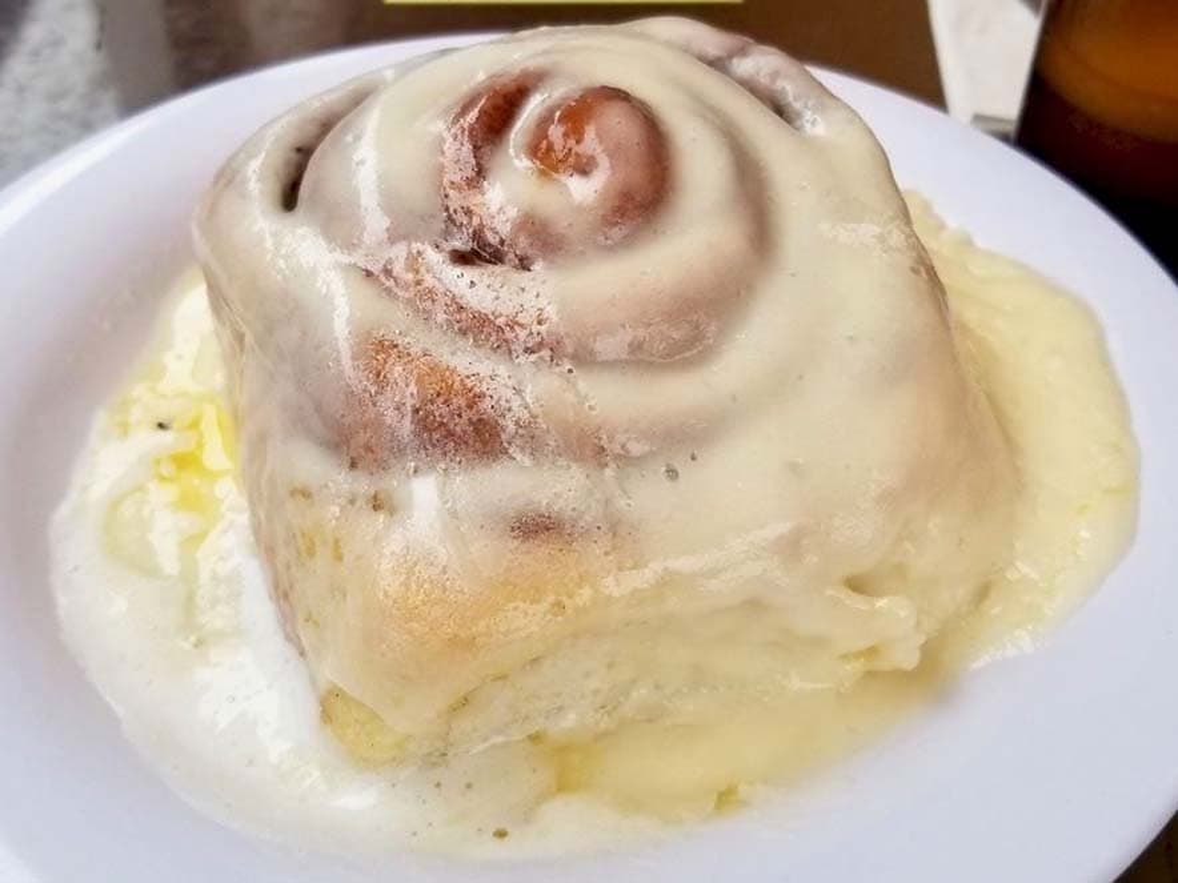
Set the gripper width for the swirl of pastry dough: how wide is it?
Approximately 0.109 meters
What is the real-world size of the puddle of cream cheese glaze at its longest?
Approximately 0.148 meters
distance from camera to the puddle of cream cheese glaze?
Approximately 0.264 meters
